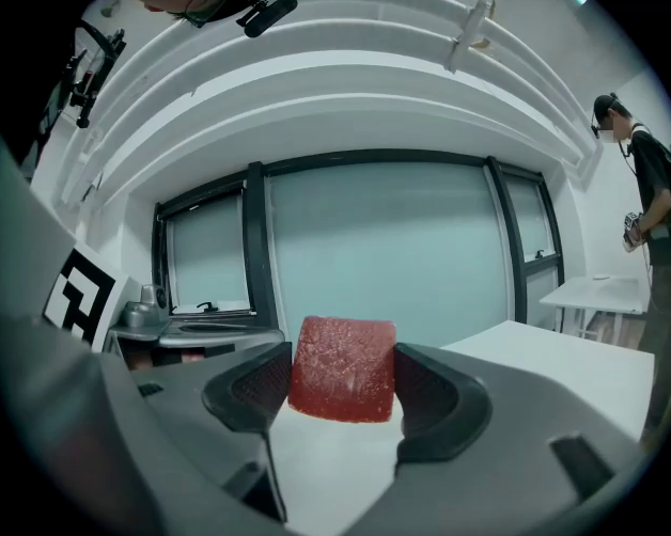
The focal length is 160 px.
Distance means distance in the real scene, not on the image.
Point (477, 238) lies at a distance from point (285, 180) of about 128.3 centimeters.
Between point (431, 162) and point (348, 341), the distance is 126.2 centimeters.
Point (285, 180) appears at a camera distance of 89.5 centimeters.
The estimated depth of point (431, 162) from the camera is 87.8 centimeters.
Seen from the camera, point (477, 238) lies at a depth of 85.2 centimeters.
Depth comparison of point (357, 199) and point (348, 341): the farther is point (357, 199).
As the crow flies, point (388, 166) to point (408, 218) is 36.4 centimeters.
